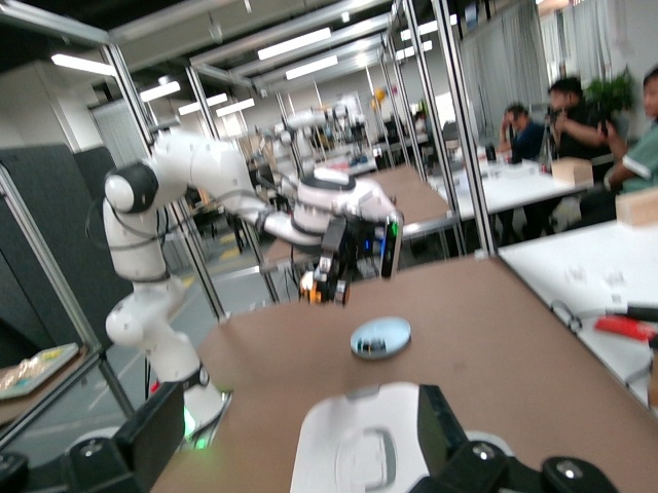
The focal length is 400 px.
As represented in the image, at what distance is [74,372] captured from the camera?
4.720 ft

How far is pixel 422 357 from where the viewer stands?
1.066 metres

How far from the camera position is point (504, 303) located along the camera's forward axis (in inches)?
47.28

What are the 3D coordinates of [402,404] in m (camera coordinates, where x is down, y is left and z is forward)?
(0.362, -0.164, 0.918)

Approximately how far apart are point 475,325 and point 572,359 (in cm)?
28.1

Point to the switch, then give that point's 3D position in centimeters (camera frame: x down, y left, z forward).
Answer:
(321, 289), at (6.1, 1.5, 59.1)

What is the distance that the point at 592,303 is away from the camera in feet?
3.516

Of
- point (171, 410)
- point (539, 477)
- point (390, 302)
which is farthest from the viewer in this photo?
point (390, 302)

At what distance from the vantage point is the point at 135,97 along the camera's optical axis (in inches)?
58.60

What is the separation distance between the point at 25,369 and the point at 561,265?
6.763 ft

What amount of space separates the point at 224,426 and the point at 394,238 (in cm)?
73.5

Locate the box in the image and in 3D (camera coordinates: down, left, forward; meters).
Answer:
(356, 446), at (0.420, -0.052, 0.837)

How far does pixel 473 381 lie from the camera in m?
0.923

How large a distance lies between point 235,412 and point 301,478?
34.1cm

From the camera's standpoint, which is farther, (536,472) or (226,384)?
(226,384)

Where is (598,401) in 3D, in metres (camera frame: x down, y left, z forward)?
(0.299, -0.522, 0.769)

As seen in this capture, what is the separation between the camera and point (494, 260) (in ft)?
4.935

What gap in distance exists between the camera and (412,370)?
1.029m

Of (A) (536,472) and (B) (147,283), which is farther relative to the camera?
(B) (147,283)
